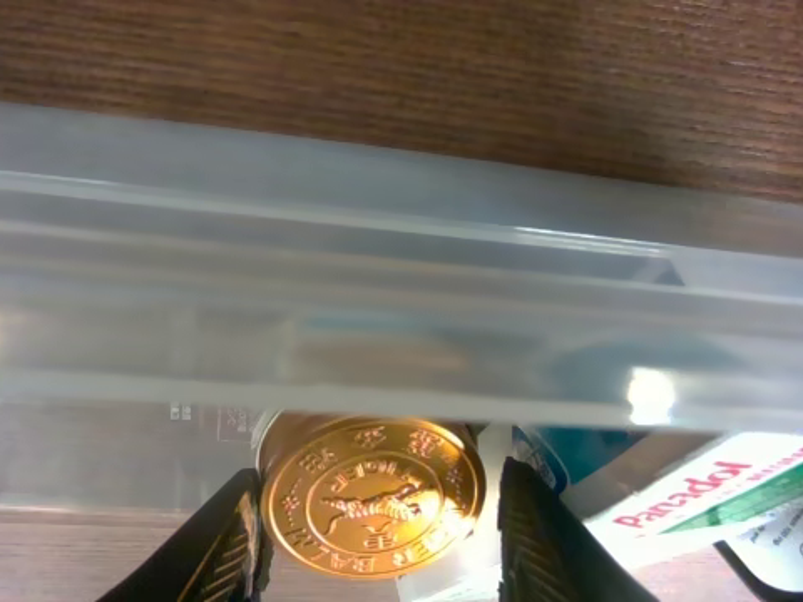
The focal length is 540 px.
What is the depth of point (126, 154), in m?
0.111
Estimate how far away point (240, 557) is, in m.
0.079
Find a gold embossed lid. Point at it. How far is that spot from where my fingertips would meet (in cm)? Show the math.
Where the fingertips would meet: pixel (358, 498), depth ≈ 9.5 cm
Gold embossed lid: pixel (373, 487), depth ≈ 8.8 cm
Forward = object depth - fingertip depth = 8.8 - 9.5 = -0.7 cm
Right of the fingertips ≈ 0.2 cm
Down from the fingertips ≈ -0.4 cm
Straight-line distance = √(forward² + right² + down²) = √((-0.7)² + 0.2² + (-0.4)²) = 0.8 cm
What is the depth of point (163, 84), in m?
0.112
